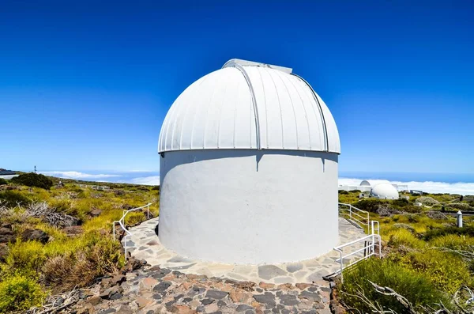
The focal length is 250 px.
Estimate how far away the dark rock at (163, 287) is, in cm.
522.3
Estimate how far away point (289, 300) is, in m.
4.746
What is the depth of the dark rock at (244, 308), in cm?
447.7
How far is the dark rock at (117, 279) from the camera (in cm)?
532.4
